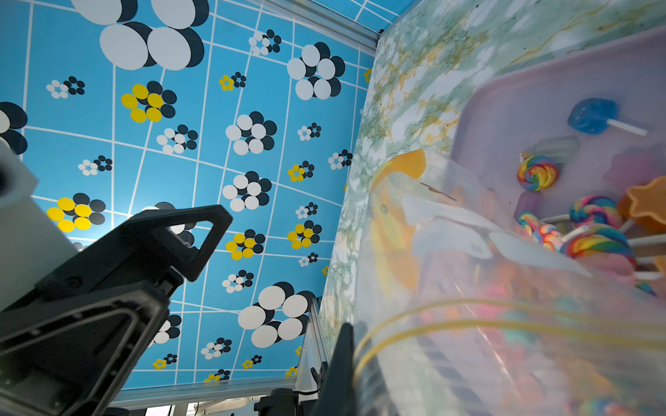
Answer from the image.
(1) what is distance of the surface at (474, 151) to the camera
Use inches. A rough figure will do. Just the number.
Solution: 10
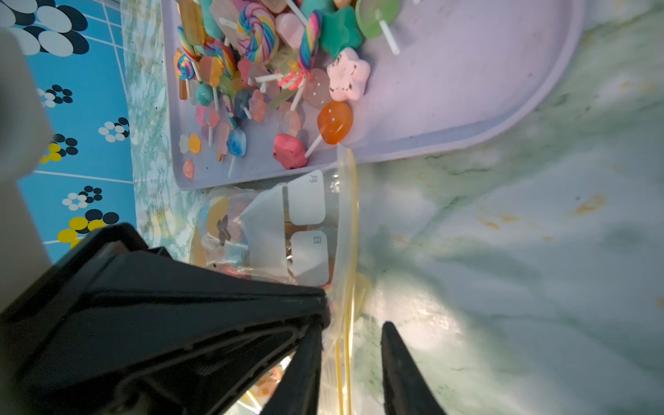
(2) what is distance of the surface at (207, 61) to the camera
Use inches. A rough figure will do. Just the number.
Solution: 8
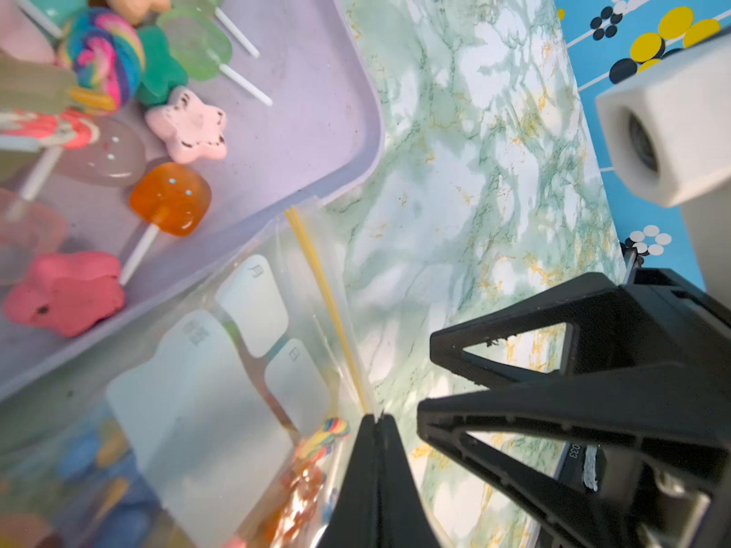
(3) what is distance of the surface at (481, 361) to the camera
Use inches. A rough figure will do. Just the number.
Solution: 6
